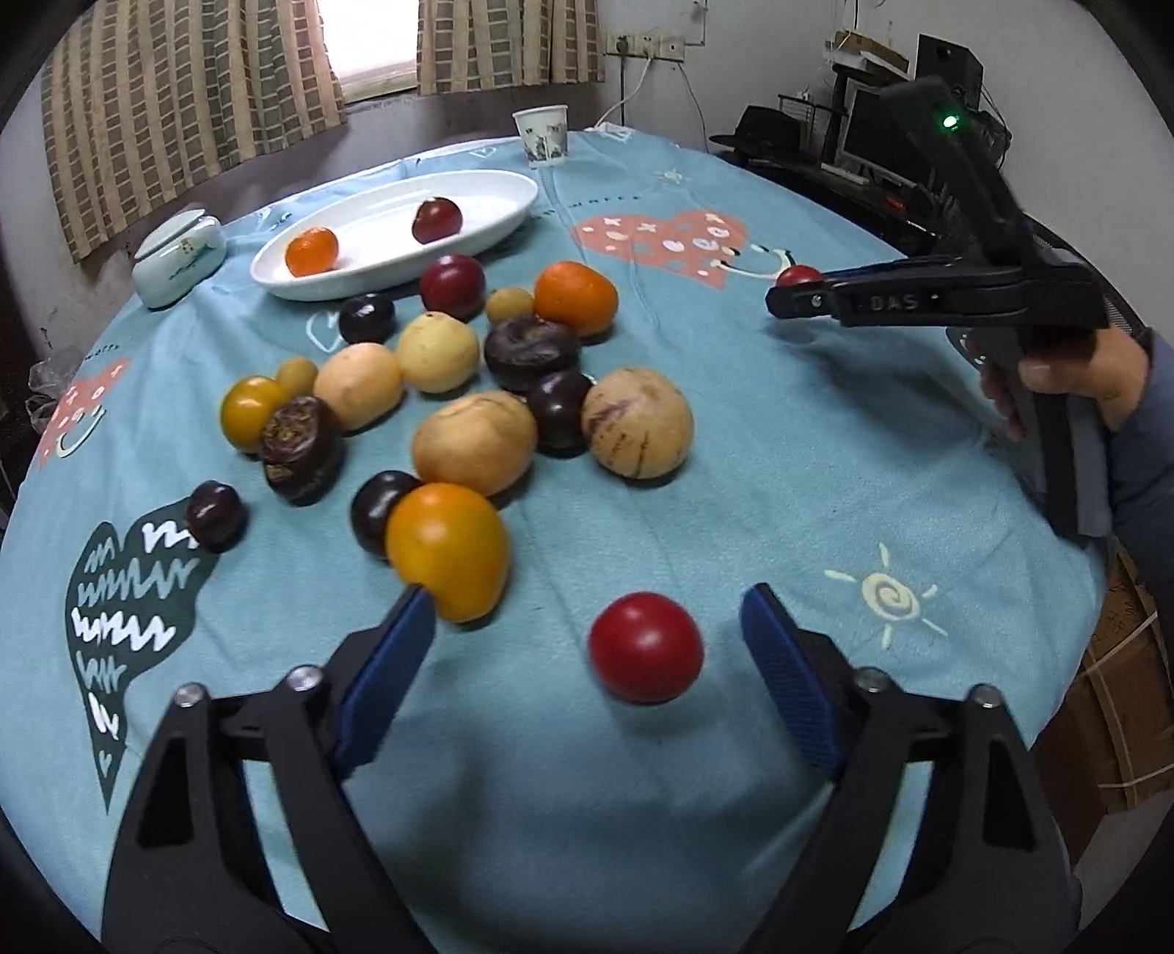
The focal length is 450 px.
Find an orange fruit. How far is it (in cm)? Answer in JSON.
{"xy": [446, 541], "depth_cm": 12.0}
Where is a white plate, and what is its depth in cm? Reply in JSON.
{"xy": [360, 223], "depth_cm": 36.4}
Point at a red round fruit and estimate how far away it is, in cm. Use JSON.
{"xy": [646, 647], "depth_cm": 10.6}
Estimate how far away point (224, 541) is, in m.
0.146
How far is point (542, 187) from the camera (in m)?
0.422
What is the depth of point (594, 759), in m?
0.105
